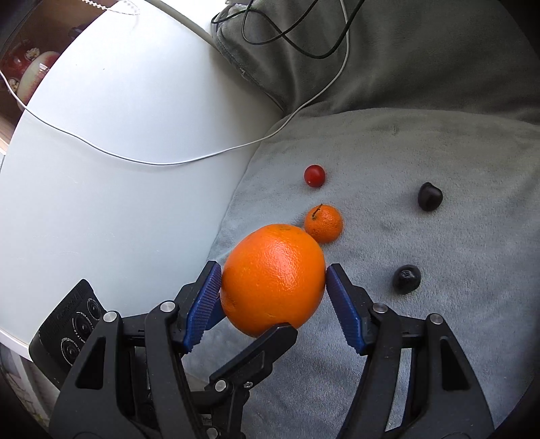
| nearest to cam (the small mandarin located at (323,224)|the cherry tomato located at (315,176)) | The small mandarin |
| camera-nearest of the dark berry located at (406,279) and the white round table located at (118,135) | The dark berry |
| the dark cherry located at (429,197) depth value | 132 mm |
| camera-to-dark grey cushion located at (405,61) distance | 148 mm |
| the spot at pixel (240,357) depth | 85 mm |
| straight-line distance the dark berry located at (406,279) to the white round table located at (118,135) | 347 mm |
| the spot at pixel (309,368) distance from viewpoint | 147 mm |
